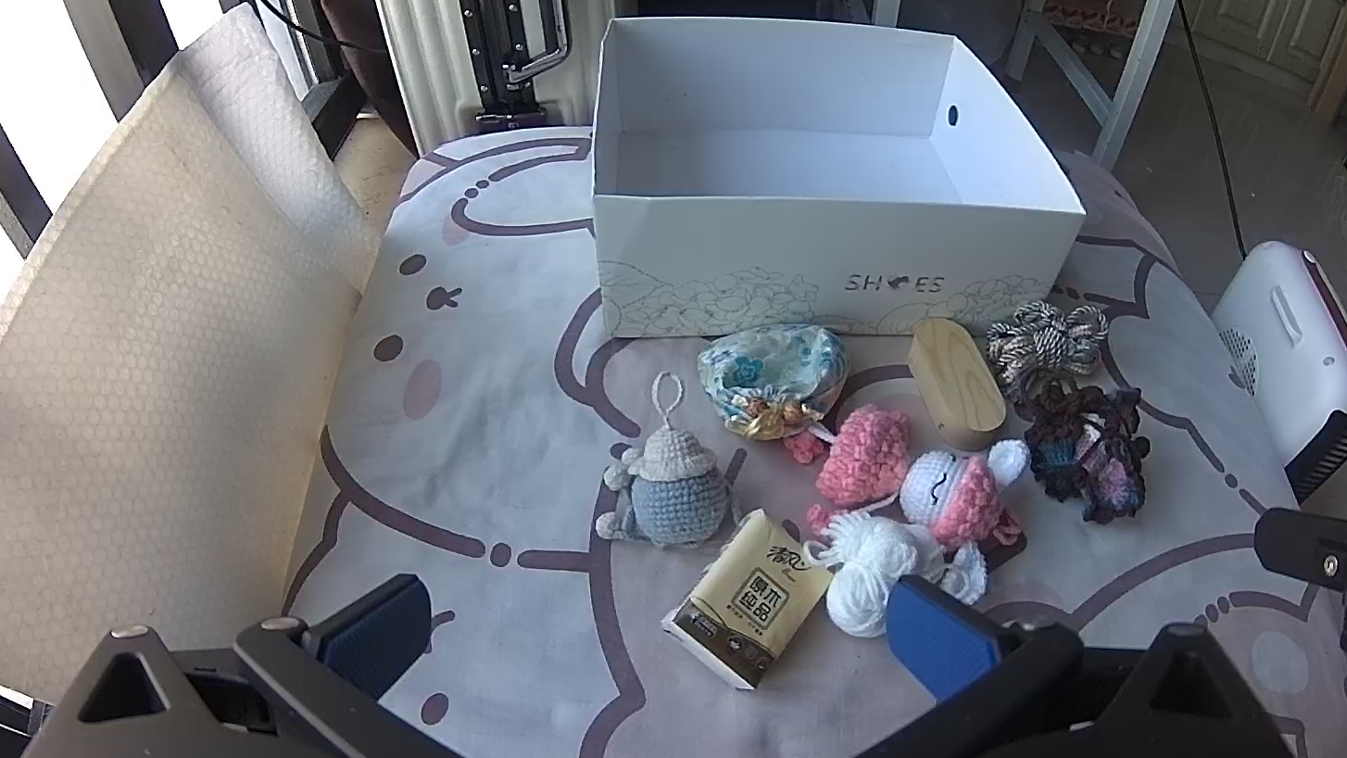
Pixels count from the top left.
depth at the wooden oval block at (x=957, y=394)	39.2 centimetres
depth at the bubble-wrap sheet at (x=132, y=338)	29.2 centimetres
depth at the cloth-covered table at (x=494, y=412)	42.6 centimetres
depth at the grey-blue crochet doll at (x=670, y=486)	33.9 centimetres
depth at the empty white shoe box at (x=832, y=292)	41.1 centimetres
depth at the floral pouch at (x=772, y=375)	39.7 centimetres
